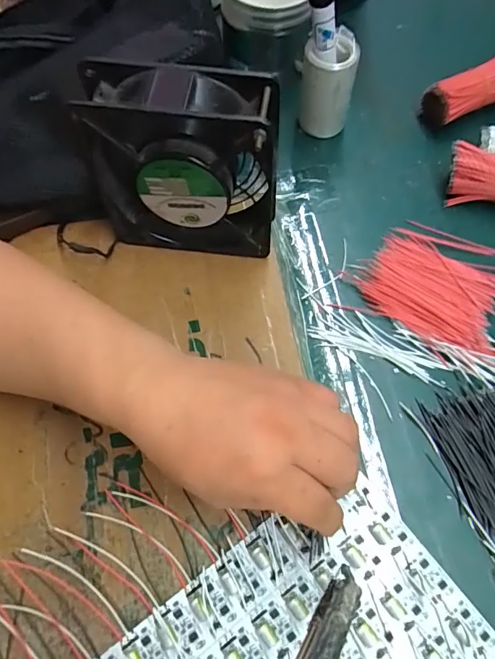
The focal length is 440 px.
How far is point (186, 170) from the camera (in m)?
0.278
